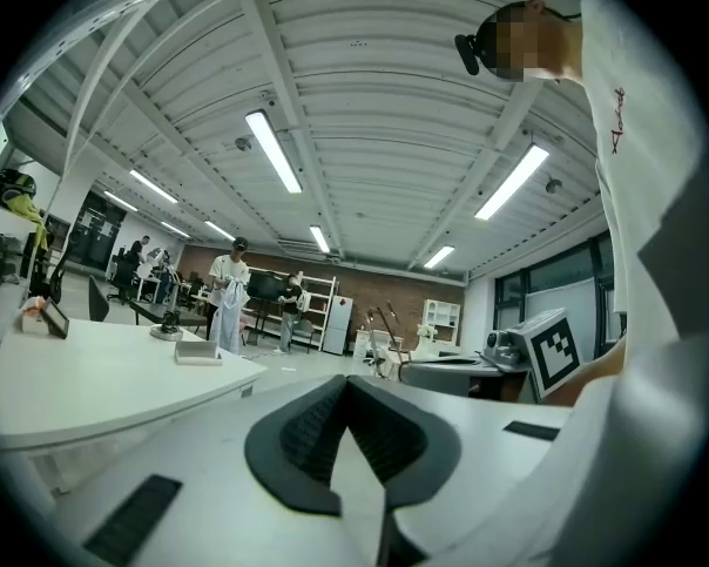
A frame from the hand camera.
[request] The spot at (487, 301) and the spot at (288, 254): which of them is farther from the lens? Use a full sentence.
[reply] In terms of distance to the camera, between the spot at (487, 301) and the spot at (288, 254) the larger belongs to the spot at (288, 254).
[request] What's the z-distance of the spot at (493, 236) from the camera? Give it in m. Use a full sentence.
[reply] The camera sees the spot at (493, 236) at a depth of 2.81 m.
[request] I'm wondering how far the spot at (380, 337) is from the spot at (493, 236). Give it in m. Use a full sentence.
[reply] Measured point to point, the spot at (493, 236) and the spot at (380, 337) are 3.18 m apart.
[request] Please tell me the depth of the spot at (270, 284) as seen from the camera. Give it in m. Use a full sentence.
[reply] From the viewpoint of this photo, the spot at (270, 284) is 4.65 m away.
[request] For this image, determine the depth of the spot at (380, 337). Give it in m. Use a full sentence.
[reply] Looking through the camera, the spot at (380, 337) is about 4.07 m away.
